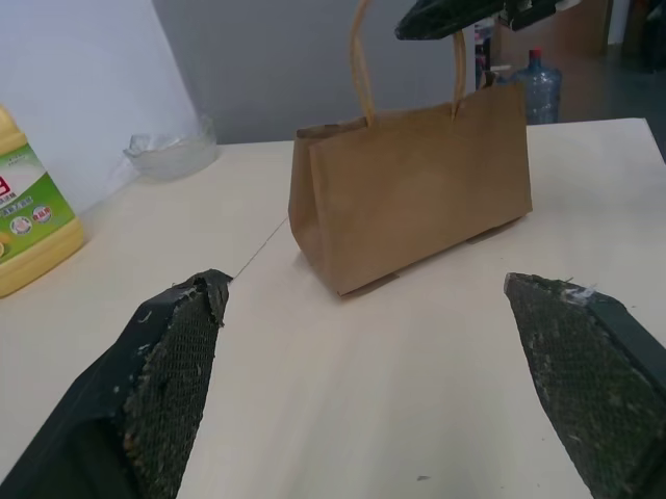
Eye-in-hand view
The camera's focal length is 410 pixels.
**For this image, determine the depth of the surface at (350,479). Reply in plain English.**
Roughly 0.221 metres from the viewpoint.

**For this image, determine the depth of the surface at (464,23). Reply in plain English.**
Roughly 0.257 metres from the viewpoint.

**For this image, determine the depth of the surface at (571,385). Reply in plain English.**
Roughly 0.076 metres from the viewpoint.

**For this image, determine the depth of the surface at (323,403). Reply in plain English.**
Roughly 0.265 metres from the viewpoint.

